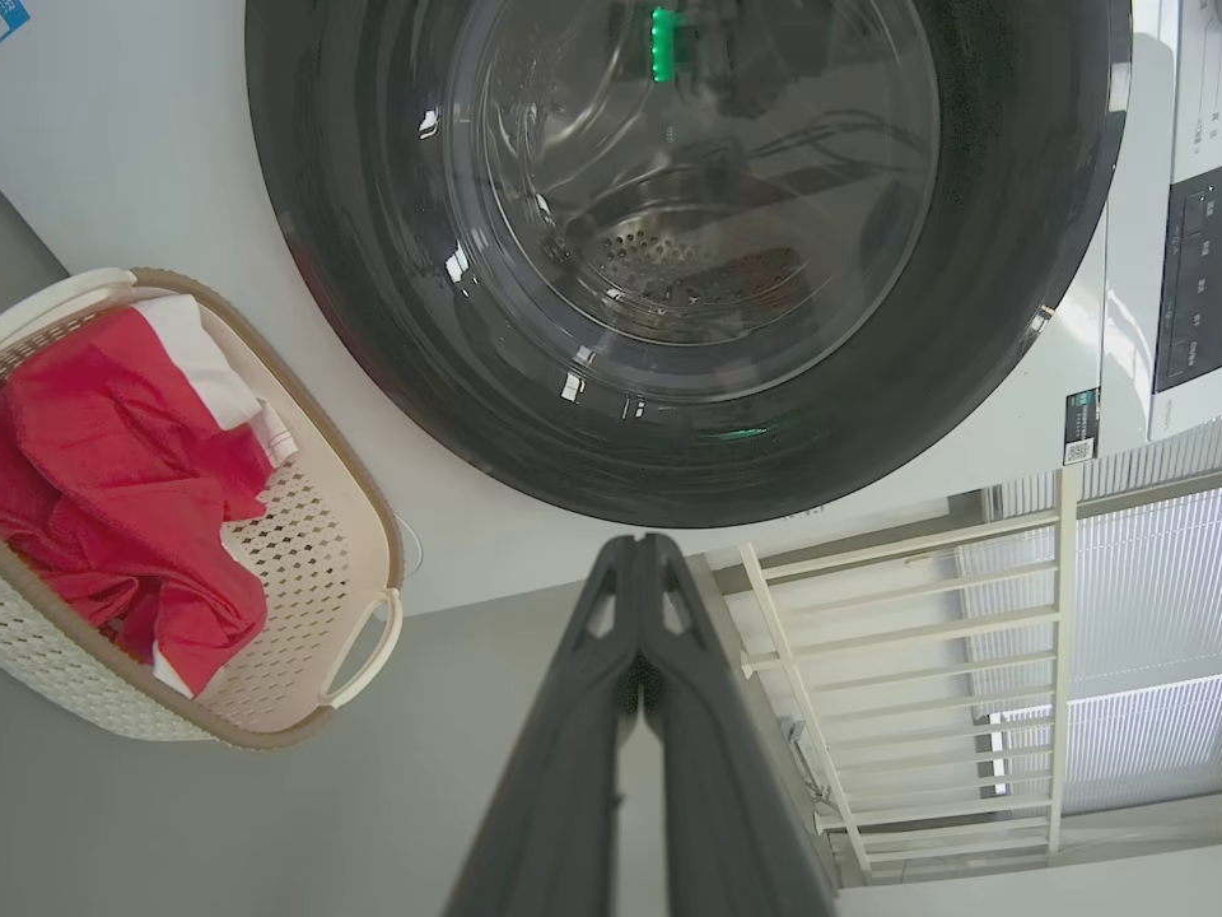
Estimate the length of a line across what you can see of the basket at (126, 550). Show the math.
True size: about 25.0 cm
Edge pixels: (7, 671), (295, 382)
Apparent size = sqrt((295 - 7)^2 + (671 - 382)^2) = 408 px
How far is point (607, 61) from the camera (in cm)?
38.0
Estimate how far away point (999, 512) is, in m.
1.783
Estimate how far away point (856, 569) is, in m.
1.992
